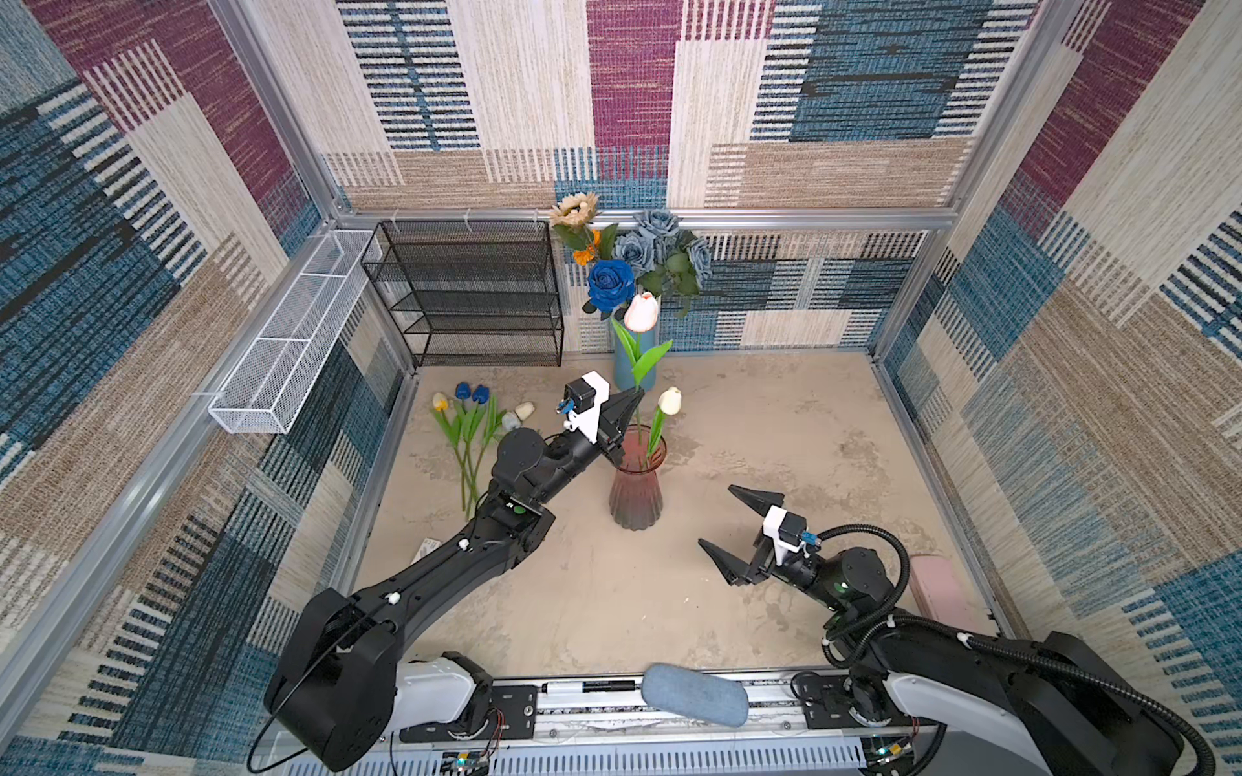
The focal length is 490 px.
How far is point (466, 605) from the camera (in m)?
0.851
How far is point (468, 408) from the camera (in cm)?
112.5
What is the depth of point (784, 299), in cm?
118.2
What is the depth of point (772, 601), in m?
0.859
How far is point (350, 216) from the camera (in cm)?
93.5
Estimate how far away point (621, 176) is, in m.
0.930
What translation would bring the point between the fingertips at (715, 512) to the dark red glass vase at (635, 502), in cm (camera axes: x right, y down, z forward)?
-11.4, 3.9, 27.1
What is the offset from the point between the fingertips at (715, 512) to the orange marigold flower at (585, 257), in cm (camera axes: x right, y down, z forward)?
-21.2, -44.6, 23.2
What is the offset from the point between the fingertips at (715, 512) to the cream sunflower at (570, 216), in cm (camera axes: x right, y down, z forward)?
-23.1, -49.2, 14.1
